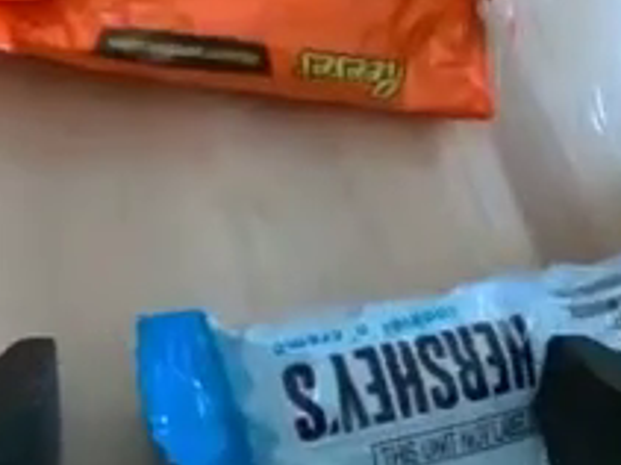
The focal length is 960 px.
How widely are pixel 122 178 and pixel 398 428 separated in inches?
1.95

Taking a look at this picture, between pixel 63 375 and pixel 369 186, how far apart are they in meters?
0.051

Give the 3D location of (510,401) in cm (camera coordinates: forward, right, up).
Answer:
(10.7, 2.2, -1.9)

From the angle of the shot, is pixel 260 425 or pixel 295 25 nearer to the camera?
pixel 260 425

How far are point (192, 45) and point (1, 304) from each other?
40 millimetres

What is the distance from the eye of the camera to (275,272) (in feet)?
0.410

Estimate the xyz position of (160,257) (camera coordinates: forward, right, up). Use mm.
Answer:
(121, -19, -3)

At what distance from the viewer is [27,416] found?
0.281 ft

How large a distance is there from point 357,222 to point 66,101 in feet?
0.141

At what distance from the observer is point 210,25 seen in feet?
0.398

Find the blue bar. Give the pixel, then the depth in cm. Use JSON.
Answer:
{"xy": [481, 413], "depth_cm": 10.6}

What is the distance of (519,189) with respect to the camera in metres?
0.143

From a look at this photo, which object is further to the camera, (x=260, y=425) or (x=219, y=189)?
(x=219, y=189)

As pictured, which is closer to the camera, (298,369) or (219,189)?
(298,369)

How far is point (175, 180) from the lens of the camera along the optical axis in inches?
4.99

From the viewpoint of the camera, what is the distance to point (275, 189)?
0.131 meters

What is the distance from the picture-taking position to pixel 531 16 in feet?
0.532

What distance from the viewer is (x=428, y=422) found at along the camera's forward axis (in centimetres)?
10.3
